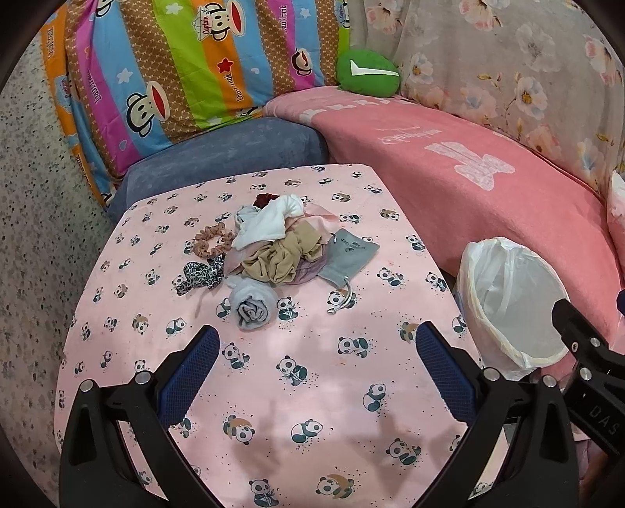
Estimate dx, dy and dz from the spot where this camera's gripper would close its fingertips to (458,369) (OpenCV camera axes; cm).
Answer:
(5.2, 0.7, -6.0)

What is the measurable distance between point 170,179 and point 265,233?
20.10 inches

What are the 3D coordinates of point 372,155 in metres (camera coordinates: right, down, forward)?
(0.147, -0.272, 0.597)

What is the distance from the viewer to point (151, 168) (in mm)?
645

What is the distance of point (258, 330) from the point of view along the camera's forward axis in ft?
0.894

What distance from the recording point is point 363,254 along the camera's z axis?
0.338m

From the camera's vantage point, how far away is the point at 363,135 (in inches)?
23.94

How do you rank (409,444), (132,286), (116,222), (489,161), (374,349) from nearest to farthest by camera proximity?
1. (409,444)
2. (374,349)
3. (132,286)
4. (489,161)
5. (116,222)

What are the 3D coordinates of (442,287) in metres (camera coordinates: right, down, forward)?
(0.174, 0.044, 0.303)

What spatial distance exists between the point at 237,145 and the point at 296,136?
0.677ft

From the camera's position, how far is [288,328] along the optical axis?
0.274m

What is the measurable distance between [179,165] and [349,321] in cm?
68.3

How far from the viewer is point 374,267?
0.334m

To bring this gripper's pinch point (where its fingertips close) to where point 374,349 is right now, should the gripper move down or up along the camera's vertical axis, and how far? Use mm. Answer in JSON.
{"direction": "down", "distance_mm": 71}

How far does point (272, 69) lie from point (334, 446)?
1.213 metres

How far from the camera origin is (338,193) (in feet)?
1.513

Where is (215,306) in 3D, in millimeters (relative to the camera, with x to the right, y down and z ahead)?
(-138, 68, 297)

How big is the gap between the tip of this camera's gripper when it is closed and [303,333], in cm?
15.0

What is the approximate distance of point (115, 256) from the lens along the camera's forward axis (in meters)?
0.374

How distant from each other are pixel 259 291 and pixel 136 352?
209 millimetres

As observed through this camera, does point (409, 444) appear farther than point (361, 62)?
No

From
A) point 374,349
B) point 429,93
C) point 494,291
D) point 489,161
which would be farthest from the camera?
point 429,93

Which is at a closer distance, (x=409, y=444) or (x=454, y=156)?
(x=409, y=444)

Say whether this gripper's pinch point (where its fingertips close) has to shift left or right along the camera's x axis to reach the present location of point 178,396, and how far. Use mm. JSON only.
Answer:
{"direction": "left", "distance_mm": 51}

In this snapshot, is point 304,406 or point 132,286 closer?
point 304,406

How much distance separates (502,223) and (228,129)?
1015 millimetres

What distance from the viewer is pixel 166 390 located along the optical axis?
0.199ft
